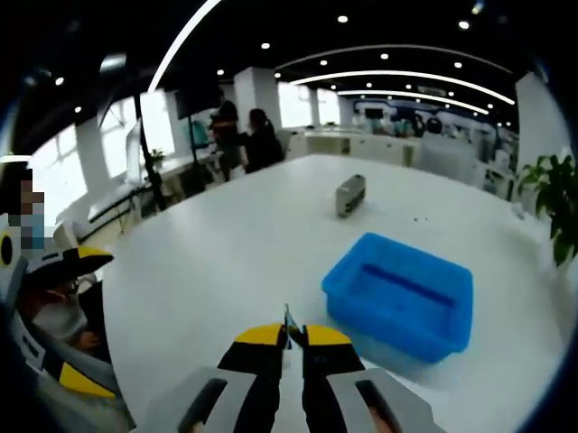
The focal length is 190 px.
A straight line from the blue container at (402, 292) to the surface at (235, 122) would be 251.0 centimetres long.
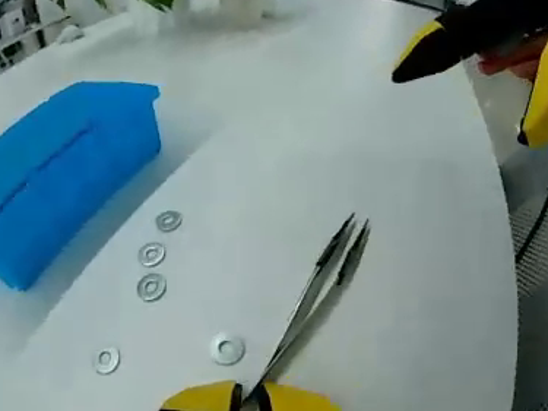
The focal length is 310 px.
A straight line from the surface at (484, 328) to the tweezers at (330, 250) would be 10.2 centimetres long.
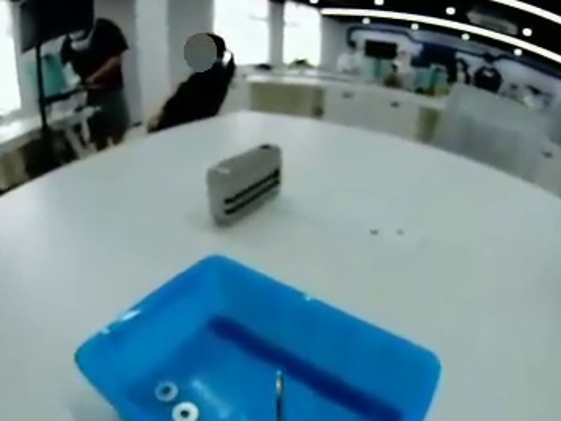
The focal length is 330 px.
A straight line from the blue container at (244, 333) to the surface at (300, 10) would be 628.4 centimetres long.
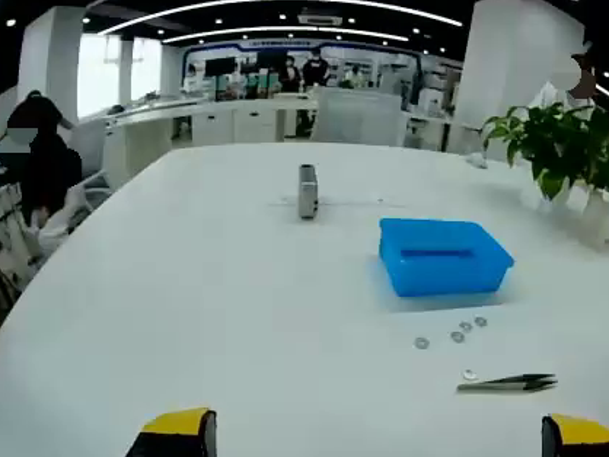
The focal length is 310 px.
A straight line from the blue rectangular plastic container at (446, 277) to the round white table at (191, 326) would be 32.0 centimetres long.
